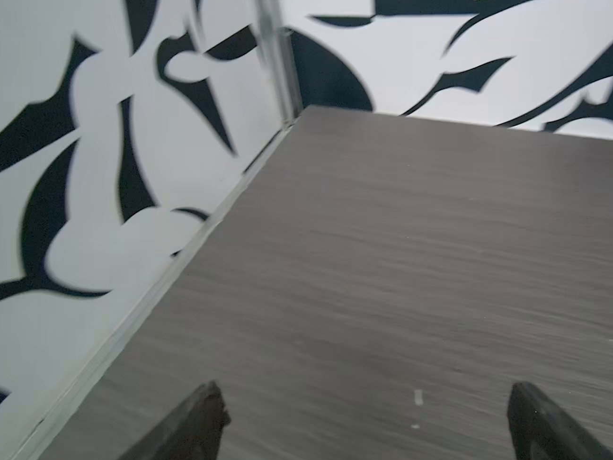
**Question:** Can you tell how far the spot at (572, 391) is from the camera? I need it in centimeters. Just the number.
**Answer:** 19.6

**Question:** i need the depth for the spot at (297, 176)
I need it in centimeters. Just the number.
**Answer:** 42.4

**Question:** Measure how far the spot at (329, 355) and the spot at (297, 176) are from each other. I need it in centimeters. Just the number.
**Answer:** 23.4

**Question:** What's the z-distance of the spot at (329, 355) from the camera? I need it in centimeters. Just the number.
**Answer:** 25.6

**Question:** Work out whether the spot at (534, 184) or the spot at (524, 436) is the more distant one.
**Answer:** spot at (534, 184)

